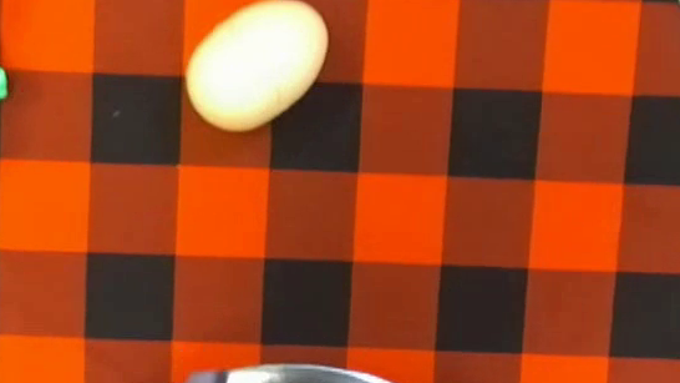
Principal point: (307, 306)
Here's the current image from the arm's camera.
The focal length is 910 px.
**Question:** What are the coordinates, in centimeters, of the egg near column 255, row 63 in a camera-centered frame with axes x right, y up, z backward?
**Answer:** (-2.0, 10.0, -37.5)

